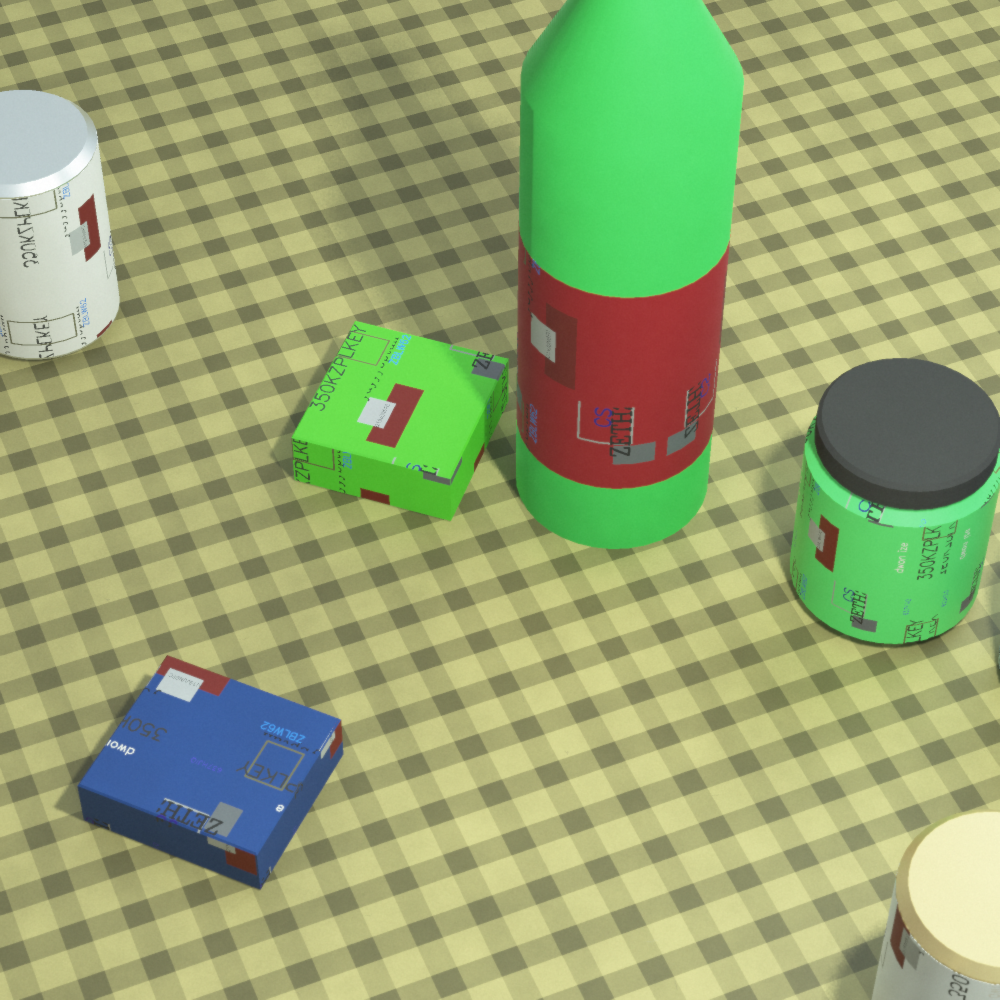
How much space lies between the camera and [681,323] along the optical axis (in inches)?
44.00

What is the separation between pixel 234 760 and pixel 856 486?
27.7 cm

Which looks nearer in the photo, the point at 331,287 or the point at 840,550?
the point at 840,550

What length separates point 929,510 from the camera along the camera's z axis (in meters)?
1.11

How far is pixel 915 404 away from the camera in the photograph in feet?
3.71

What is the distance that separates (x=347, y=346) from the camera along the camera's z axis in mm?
1256

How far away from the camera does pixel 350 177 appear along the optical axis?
4.526ft

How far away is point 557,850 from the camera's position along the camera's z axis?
3.623 ft

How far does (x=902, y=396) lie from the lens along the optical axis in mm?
1135

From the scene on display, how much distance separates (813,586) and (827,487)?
0.201 ft

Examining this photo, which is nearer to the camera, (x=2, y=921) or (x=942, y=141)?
(x=2, y=921)

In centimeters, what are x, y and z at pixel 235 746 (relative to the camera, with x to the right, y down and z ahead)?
(-10.8, 10.0, 110.7)

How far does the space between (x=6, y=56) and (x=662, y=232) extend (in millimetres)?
510

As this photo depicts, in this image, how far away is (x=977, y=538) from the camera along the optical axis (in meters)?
1.14

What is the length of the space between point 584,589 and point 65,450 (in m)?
0.25

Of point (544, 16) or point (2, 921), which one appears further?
point (544, 16)

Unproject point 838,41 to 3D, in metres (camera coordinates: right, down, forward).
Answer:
(0.181, -0.246, 1.454)
